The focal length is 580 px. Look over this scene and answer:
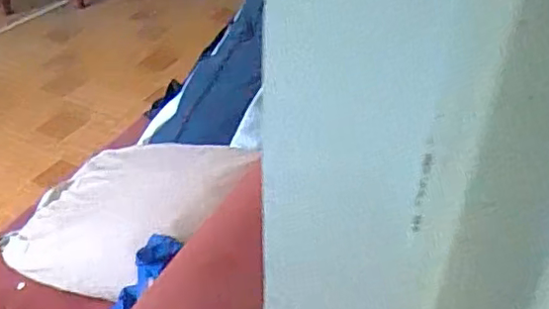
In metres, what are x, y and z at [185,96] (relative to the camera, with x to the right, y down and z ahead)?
(-0.235, -0.153, 1.531)

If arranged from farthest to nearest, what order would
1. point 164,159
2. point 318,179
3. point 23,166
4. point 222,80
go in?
point 23,166 → point 222,80 → point 164,159 → point 318,179

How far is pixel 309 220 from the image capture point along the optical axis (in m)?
0.34

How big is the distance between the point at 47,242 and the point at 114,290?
19.7 centimetres

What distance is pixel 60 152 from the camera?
7.257ft

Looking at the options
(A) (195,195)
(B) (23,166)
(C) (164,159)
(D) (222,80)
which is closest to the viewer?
(A) (195,195)

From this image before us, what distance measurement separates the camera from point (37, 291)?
1168 millimetres

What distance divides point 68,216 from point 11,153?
43.53 inches

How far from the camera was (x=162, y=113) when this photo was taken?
5.162ft

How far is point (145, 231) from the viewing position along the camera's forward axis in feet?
3.73

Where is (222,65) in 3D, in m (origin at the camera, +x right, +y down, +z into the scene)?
(-0.139, -0.235, 1.543)

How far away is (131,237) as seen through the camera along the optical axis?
3.756ft

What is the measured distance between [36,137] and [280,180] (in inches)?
84.70

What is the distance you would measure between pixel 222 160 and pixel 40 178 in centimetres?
111.7

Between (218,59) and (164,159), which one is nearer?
(164,159)

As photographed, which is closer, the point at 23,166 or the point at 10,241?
the point at 10,241

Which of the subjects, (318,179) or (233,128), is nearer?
(318,179)

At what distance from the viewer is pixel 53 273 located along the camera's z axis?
117.7 centimetres

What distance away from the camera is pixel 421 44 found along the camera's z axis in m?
0.27

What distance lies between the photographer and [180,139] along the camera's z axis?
1435mm

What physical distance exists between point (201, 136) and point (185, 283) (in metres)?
0.84

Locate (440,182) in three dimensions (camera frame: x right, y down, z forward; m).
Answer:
(0.087, 0.015, 0.308)
